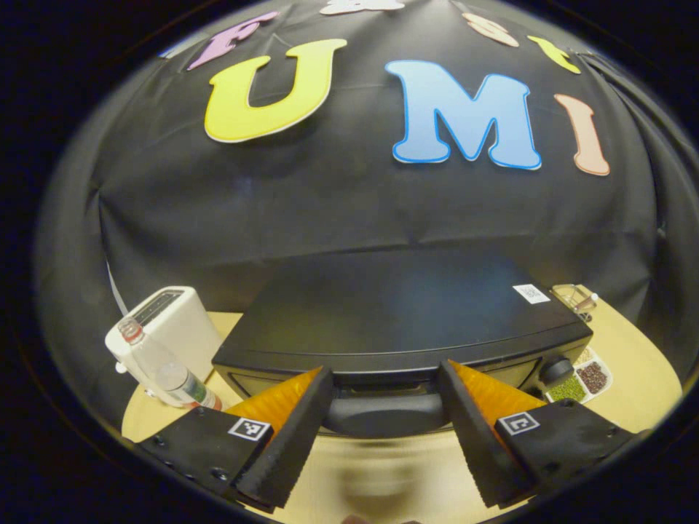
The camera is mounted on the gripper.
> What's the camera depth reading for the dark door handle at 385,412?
The dark door handle at 385,412 sits 11.0 cm from the camera.
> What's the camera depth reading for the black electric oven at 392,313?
The black electric oven at 392,313 sits 19.5 cm from the camera.
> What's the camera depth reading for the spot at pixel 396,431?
The spot at pixel 396,431 sits 11.3 cm from the camera.
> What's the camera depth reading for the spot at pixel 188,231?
The spot at pixel 188,231 sits 47.6 cm from the camera.
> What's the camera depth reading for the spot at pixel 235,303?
The spot at pixel 235,303 sits 57.8 cm from the camera.
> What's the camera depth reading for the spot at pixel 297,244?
The spot at pixel 297,244 sits 48.4 cm from the camera.
